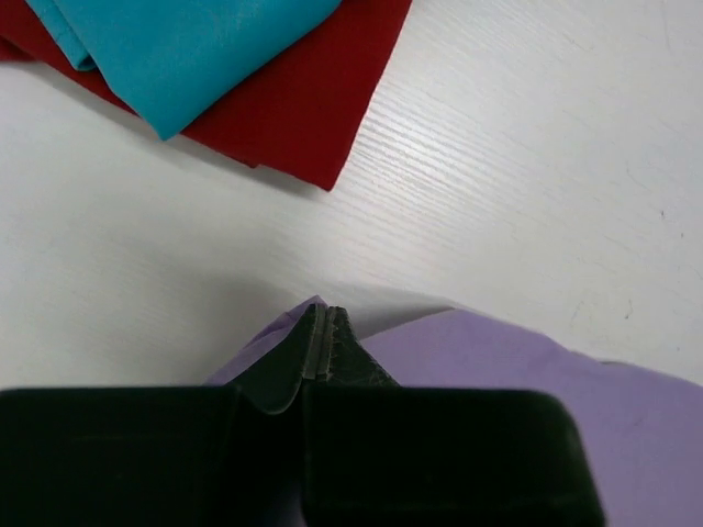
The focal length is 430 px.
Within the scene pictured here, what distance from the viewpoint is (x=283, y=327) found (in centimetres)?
21.4

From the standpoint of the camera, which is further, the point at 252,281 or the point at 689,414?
the point at 689,414

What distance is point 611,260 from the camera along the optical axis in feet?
0.773

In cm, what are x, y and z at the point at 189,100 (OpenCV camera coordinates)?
(-5.1, -5.6, 14.3)

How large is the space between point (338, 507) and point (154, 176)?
0.194 metres

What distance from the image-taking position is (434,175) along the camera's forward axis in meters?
0.213

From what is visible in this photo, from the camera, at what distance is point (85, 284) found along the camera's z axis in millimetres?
198

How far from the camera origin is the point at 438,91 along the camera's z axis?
0.206 m

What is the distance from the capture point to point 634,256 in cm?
23.7

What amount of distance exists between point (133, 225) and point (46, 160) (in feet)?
0.146

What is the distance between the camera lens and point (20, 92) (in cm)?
18.0

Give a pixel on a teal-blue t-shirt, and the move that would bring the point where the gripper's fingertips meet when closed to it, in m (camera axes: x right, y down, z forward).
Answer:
(187, 44), offset (-0.044, -0.088, -0.014)

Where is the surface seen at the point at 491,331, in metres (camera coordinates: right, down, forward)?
(0.080, 0.034, 0.231)

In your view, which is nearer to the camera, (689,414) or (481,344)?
(481,344)

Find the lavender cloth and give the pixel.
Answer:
(527, 384)

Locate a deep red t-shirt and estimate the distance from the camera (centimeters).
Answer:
(319, 110), 16.5 centimeters

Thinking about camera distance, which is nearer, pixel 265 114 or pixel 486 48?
pixel 265 114

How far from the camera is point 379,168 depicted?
0.208 m

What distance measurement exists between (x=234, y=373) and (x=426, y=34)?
0.610 feet

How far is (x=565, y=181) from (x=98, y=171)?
0.746 feet
